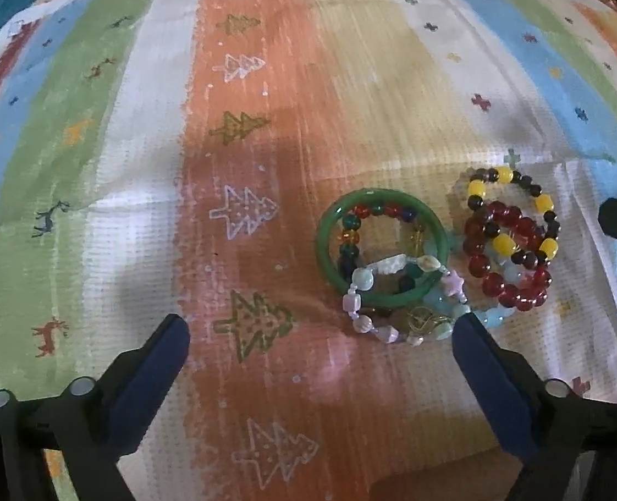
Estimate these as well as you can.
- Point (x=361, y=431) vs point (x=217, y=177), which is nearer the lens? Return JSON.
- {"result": "point (x=361, y=431)"}
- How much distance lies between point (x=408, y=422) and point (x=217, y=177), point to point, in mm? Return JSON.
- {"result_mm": 182}
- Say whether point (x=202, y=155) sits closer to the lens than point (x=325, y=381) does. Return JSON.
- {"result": false}
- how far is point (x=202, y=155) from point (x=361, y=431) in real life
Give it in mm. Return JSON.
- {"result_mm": 191}
